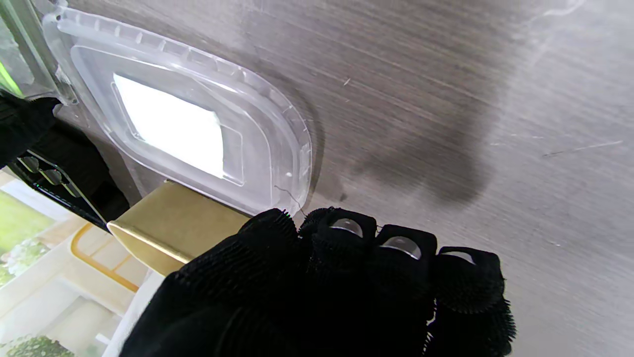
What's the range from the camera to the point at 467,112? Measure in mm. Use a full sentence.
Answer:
The distance between the camera and the point at 467,112 comes out to 96 mm.
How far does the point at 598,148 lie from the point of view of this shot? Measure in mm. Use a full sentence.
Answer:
The camera is separated from the point at 598,148 by 87 mm.
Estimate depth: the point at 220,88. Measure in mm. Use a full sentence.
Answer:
The point at 220,88 is at a depth of 133 mm.
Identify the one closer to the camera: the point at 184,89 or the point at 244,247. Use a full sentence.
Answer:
Of the point at 184,89 and the point at 244,247, the lower depth value goes to the point at 244,247.
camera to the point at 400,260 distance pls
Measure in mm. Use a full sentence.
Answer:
The point at 400,260 is at a depth of 91 mm.
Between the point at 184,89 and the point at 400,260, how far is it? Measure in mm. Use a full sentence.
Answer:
As the crow flies, the point at 400,260 to the point at 184,89 is 136 mm.
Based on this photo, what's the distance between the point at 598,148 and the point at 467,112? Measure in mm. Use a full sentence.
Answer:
The straight-line distance between the point at 598,148 and the point at 467,112 is 42 mm.
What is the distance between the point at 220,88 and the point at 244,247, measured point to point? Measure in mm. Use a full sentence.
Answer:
The direct distance between the point at 220,88 and the point at 244,247 works out to 83 mm.
